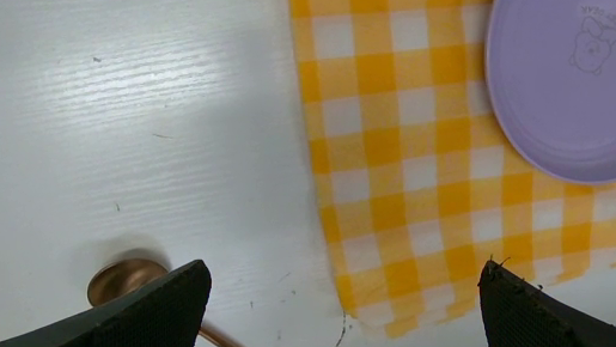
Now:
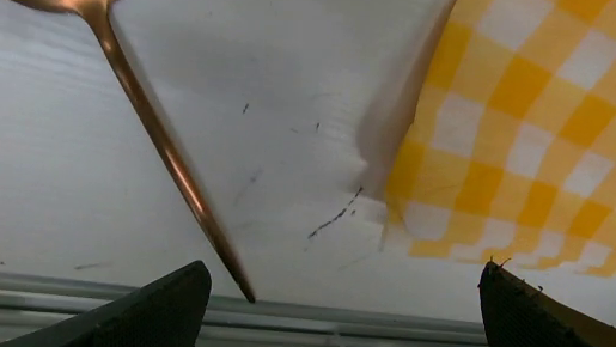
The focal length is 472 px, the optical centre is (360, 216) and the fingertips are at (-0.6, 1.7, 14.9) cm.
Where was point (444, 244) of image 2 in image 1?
[407, 320]
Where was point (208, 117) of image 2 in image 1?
[235, 318]
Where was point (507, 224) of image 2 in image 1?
[443, 286]
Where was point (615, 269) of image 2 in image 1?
[580, 267]
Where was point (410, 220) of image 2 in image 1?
[364, 319]
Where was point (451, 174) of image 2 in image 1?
[374, 280]
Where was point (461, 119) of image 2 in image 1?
[361, 249]
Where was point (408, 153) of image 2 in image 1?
[341, 283]
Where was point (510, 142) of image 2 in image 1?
[406, 241]
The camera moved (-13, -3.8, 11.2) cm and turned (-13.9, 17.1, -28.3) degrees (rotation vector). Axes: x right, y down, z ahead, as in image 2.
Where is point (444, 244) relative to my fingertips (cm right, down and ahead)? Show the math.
Match in image 1: (407, 320)
Lens distortion: small
With the camera's turn undone = (407, 320) rotated by (13.9, -17.1, 28.3) degrees = (243, 184)
Disparity in x = 243 - 444 = -201 px
Pixels from centre = 243 - 360 = -117 px
Depth = (focal length * move right - pixels from centre * move ahead) / disparity = (472 * (-13) - (-117) * 11.2) / (-201) = (-6136 - (-1310.4)) / (-201) = -4825.6 / (-201) = 24.0 cm
Right of the camera = (x - centre x) * depth / focal length = (444 - 360) * 24.0 / 472 = 4.3 cm
Down from the camera = (y - centre y) * depth / focal length = (244 - 216) * 24.0 / 472 = 1.4 cm
From the fingertips = (right, down, depth) - fingertips = (4.3, 1.4, 24.0) - (-0.6, 1.7, 14.9) = (4.9, -0.3, 9.1) cm
Is that point where the fingertips would close? no
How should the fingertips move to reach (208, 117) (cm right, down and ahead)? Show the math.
Match in image 1: (235, 318)
Lens distortion: small
With the camera's turn undone = (235, 318) rotated by (13.9, -17.1, 28.3) degrees = (62, 93)
Disparity in x = 62 - 208 = -146 px
Pixels from centre = 62 - 360 = -298 px
Depth = (focal length * move right - pixels from centre * move ahead) / disparity = (472 * (-13) - (-298) * 11.2) / (-146) = (-6136 - (-3337.6)) / (-146) = -2798.4 / (-146) = 19.2 cm
Right of the camera = (x - centre x) * depth / focal length = (208 - 360) * 19.2 / 472 = -6.2 cm
Down from the camera = (y - centre y) * depth / focal length = (117 - 216) * 19.2 / 472 = -4.0 cm
From the fingertips = (right, down, depth) - fingertips = (-6.2, -4.0, 19.2) - (-0.6, 1.7, 14.9) = (-5.6, -5.7, 4.3) cm
Is that point where the fingertips would close? no
